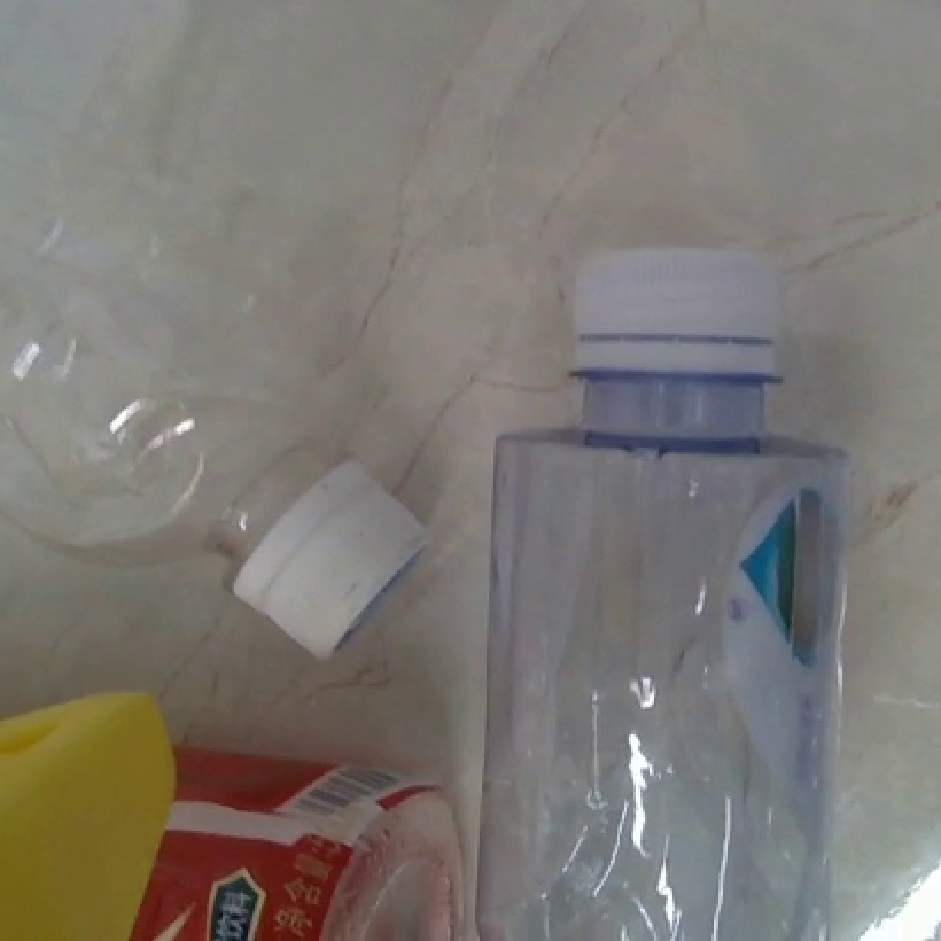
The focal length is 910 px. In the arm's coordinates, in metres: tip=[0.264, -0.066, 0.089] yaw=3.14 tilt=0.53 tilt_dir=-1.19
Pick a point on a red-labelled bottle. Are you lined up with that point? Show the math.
Red-labelled bottle: pixel (306, 850)
Spot straight below the gripper: (675, 591)
Offset right in the picture ≈ -0.051 m
Offset up in the picture ≈ -0.031 m
Picture right, in the arm's axes = (cos(yaw), sin(yaw)) = (cos(3.14), sin(3.14)) = (-1.000, 0.002)
Picture up, in the arm's axes = (-sin(yaw), cos(yaw)) = (-0.002, -1.000)
Move = offset right · picture right + offset up · picture up = -0.051 · (-1.000, 0.002) + (-0.031) · (-0.002, -1.000) = (0.051, 0.031) m
Target = tip + move = (0.264, -0.066) + (0.051, 0.031) = (0.315, -0.035) m
Distance to move = √(0.051² + 0.031²) = 0.060 m
Lined up (within 0.02 m)? 0.060 ≥ 0.02, so no
